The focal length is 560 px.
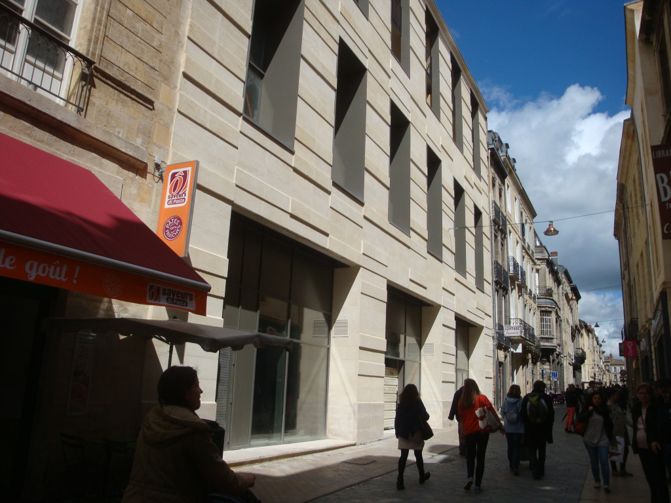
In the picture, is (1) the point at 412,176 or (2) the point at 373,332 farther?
(1) the point at 412,176

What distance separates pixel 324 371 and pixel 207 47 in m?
7.55

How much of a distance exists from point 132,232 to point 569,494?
726cm

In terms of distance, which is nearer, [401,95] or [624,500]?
[624,500]

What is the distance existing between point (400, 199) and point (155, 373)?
1123 cm

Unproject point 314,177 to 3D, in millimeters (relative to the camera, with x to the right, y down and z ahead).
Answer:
(-471, -1632, 12383)

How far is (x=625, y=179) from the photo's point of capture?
93.6ft

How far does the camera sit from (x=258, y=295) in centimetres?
1109

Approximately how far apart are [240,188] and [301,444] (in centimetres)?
561

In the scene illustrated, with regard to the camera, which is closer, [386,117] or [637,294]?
[386,117]

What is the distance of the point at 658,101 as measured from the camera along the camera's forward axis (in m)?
16.7

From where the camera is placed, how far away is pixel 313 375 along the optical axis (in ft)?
41.9

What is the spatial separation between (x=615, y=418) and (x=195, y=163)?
8.44 m

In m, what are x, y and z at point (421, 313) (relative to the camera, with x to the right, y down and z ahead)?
(3.03, 2.17, 19.64)

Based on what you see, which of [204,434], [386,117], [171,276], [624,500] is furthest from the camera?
[386,117]

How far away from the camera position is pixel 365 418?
1344 cm

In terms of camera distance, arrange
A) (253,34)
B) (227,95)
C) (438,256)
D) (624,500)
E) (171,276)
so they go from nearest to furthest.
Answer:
(171,276)
(624,500)
(227,95)
(253,34)
(438,256)

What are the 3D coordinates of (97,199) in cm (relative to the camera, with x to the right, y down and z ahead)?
(-281, -62, 661)

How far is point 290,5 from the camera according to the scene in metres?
12.7

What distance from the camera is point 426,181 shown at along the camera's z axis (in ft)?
62.8

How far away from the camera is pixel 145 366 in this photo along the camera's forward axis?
783cm

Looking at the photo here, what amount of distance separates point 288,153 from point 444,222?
10.3 m

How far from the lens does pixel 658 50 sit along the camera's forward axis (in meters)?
16.5
